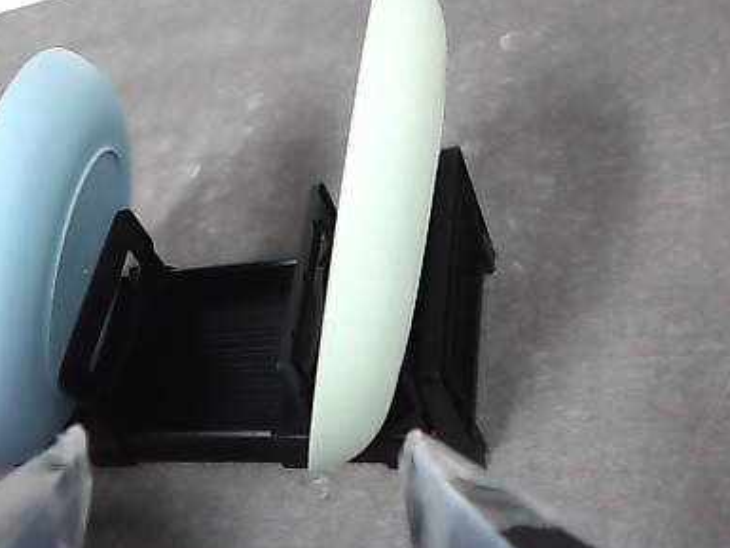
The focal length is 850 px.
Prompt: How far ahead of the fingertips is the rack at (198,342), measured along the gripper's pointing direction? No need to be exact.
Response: I'd say 317 millimetres.

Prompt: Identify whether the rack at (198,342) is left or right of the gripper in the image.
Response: Hmm, left.

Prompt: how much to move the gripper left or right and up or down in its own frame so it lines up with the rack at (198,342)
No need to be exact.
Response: You'd move 27 millimetres left and 124 millimetres down.

